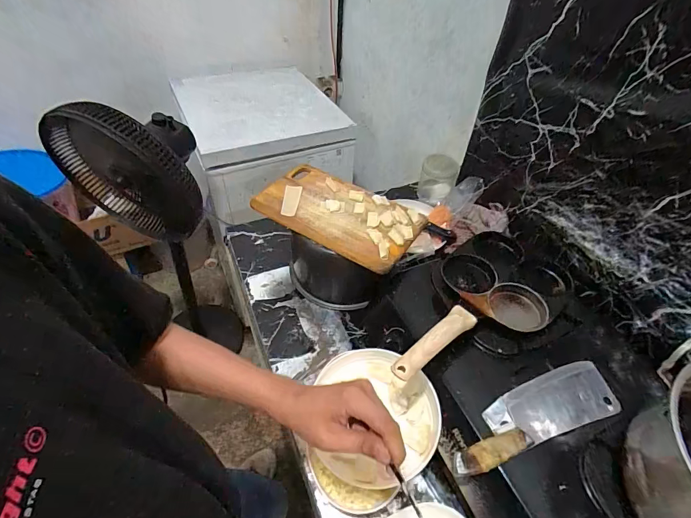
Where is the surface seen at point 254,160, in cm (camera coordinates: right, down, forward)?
(-26.6, -28.8, 107.3)

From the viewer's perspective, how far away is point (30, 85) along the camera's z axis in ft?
4.245

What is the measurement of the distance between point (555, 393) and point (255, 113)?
1084 mm

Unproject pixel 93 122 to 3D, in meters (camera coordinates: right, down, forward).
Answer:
(-0.447, -0.242, 0.651)

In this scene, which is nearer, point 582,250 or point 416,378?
point 416,378

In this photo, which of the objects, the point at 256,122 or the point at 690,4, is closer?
the point at 690,4

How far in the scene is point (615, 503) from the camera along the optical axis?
450 mm

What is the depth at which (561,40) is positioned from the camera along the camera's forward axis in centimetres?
66.8

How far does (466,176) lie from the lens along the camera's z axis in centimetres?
93.9

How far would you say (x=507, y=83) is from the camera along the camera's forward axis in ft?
2.564

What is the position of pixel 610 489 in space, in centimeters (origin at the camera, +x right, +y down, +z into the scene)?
(32.5, 28.3, 45.9)

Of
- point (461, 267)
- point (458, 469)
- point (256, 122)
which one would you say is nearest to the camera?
point (458, 469)

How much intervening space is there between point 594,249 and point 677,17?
0.355 metres

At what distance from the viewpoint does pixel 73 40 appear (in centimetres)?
129.8

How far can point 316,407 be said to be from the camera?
0.351 m

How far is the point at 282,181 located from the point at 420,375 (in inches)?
18.87

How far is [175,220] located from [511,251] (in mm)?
789

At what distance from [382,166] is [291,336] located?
2.375 feet

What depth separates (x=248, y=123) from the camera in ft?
3.846

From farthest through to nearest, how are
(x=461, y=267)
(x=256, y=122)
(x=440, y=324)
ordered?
(x=256, y=122), (x=461, y=267), (x=440, y=324)

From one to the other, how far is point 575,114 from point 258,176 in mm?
803

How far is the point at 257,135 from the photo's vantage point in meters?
1.164

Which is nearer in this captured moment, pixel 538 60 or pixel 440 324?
pixel 440 324
